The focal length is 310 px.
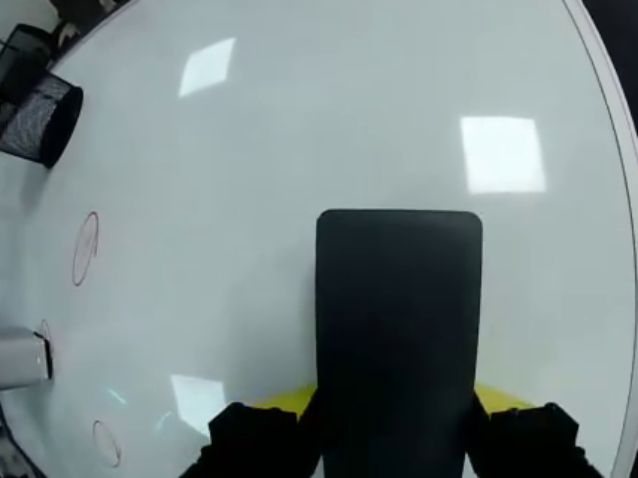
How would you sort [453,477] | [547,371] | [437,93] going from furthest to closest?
1. [437,93]
2. [547,371]
3. [453,477]

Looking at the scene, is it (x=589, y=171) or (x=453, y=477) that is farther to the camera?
(x=589, y=171)

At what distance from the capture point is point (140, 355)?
16.0 centimetres

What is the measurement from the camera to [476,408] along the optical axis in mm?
77

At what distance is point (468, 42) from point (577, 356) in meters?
0.166

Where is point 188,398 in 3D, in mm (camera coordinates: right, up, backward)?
(-77, -84, -148)

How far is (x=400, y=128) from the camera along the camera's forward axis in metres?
0.131

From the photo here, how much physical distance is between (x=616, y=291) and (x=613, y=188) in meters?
0.051

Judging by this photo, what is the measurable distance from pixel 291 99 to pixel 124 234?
12.8 centimetres

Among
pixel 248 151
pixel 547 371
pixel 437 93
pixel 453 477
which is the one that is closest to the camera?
pixel 453 477

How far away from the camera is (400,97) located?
132mm

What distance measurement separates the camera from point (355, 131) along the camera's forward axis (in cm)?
13.6

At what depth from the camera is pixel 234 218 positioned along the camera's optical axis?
0.484 feet

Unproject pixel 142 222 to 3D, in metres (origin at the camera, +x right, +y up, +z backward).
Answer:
(-0.107, 0.012, -0.167)

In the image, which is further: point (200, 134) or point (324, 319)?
point (200, 134)

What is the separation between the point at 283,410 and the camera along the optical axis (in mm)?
82

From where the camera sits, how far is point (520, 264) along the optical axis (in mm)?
110

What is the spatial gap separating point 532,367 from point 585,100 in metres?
0.139

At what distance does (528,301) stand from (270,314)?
0.371ft

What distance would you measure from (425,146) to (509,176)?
1.53 inches

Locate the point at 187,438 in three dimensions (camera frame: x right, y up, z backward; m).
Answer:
(-0.086, -0.112, -0.147)

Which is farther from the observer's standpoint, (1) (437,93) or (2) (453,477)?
(1) (437,93)

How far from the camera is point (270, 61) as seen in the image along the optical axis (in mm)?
155
